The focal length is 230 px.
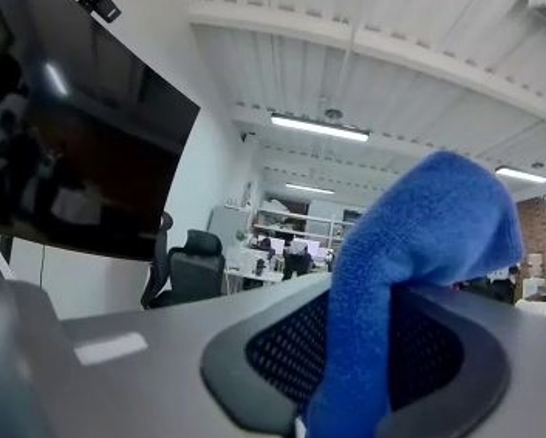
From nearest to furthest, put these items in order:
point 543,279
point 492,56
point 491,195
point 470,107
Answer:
point 491,195 → point 492,56 → point 470,107 → point 543,279

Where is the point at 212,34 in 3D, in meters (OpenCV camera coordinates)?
(-0.726, -1.704, 1.939)

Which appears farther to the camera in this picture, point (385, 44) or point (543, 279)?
point (543, 279)

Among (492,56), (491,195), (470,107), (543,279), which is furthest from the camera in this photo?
(543,279)

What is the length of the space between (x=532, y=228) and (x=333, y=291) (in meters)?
5.060

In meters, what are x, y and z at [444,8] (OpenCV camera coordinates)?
(1.064, -1.435, 0.871)

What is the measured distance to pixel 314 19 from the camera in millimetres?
1414

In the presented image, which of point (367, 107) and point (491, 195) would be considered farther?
point (367, 107)

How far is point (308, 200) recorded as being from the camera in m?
4.603

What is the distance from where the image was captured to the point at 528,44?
0.711m

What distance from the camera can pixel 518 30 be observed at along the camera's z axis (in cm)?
66.9

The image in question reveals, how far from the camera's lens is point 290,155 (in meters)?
4.284

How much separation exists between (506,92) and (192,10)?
2.902 metres

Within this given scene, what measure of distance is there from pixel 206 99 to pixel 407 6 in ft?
7.384

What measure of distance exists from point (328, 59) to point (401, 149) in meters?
1.781

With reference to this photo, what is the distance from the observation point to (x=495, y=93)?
1.189 metres

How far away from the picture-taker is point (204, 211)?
3241 millimetres

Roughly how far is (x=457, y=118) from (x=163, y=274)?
11.046 feet

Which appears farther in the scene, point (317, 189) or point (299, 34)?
point (317, 189)

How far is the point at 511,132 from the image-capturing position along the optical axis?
1729mm

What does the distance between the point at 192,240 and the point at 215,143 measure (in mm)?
1731

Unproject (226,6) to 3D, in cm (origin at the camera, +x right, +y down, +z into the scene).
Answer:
(-53.2, -165.7, 152.0)

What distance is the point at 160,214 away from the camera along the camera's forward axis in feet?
3.311
